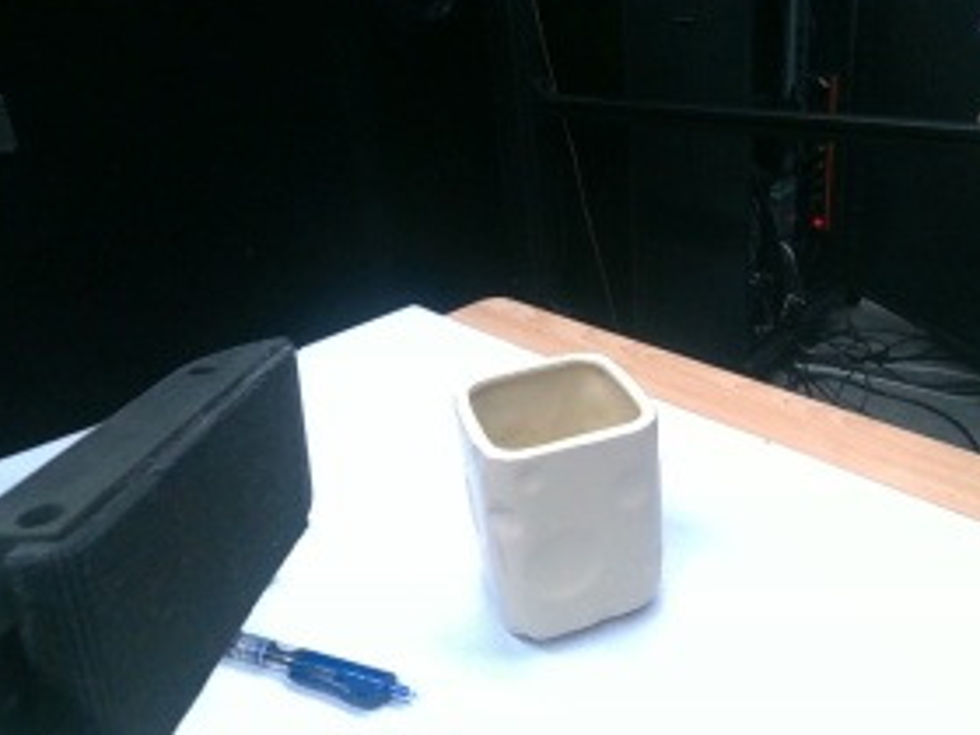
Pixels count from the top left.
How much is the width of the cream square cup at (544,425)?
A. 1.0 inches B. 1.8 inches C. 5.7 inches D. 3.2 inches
D. 3.2 inches
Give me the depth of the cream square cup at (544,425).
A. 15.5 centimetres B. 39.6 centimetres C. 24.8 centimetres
B. 39.6 centimetres
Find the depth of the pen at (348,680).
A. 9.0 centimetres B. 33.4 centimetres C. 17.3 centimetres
B. 33.4 centimetres
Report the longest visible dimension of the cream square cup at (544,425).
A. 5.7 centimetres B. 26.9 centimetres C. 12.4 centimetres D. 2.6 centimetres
C. 12.4 centimetres
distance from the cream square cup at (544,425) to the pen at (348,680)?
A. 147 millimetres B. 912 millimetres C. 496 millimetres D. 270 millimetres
A. 147 millimetres
